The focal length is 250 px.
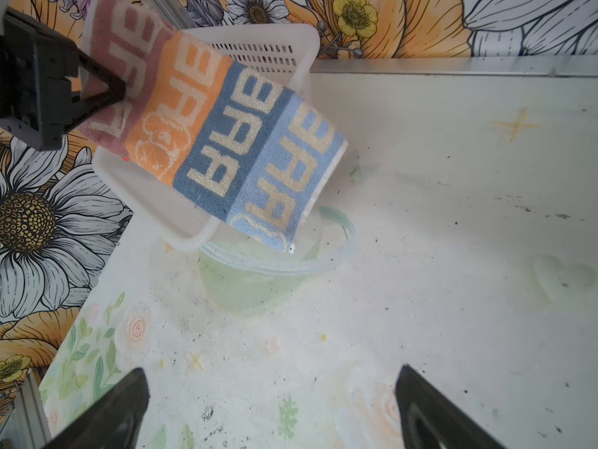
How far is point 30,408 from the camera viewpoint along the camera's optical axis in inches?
16.24

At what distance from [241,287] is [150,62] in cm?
25.0

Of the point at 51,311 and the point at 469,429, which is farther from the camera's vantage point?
the point at 51,311

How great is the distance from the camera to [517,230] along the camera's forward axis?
238 millimetres

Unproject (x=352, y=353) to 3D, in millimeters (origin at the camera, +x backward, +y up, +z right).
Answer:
(-250, -119, 51)

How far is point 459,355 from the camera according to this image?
22.0 centimetres

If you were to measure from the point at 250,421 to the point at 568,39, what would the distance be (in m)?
0.48

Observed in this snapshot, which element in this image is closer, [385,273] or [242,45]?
[385,273]

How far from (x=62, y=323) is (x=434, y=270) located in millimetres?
693

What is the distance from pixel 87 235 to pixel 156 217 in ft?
1.09

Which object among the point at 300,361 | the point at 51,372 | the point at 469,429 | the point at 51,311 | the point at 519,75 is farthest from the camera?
the point at 51,311

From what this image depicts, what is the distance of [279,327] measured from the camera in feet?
0.94

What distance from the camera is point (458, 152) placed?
28.1 cm

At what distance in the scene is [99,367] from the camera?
376mm

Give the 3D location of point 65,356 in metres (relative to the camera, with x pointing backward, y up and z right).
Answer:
(-0.421, -0.235, -0.447)

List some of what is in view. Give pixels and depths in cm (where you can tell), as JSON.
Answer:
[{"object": "striped towel", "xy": [230, 128], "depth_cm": 24.0}, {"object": "clear bowl", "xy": [269, 280]}]

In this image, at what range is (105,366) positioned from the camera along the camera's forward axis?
0.37 meters

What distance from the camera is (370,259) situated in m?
0.28
